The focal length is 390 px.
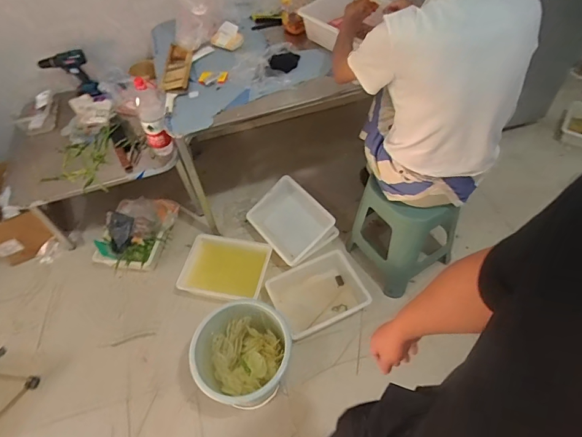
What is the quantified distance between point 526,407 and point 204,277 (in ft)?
4.676

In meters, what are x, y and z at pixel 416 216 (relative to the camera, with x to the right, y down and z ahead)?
(0.401, -0.005, 1.232)

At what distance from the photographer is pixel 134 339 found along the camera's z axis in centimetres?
158.8

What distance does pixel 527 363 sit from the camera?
422mm

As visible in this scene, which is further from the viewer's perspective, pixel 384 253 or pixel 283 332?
pixel 384 253

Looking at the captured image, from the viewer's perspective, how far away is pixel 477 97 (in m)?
0.916

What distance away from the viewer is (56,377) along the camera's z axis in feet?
4.913

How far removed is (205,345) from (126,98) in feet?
3.381

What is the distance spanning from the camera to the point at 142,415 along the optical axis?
1.431 metres

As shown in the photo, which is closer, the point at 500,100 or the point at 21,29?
the point at 500,100

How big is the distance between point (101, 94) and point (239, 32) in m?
0.641

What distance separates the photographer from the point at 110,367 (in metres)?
1.537

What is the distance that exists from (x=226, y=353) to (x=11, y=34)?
143.0cm

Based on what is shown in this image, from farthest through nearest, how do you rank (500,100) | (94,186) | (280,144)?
(280,144), (94,186), (500,100)

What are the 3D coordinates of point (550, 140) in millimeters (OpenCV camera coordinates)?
(1161, -350, 1726)

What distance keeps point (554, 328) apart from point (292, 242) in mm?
1284

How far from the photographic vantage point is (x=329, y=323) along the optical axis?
1.452 m

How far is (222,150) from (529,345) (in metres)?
1.848

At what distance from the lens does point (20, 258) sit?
1.673 meters

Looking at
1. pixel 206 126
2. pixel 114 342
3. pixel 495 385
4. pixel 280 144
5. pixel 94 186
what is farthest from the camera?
pixel 280 144

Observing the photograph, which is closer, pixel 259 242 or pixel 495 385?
pixel 495 385

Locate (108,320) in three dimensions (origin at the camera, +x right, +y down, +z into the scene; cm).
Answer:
(-76.4, 42.6, 161.7)

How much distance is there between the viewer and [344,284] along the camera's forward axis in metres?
1.609
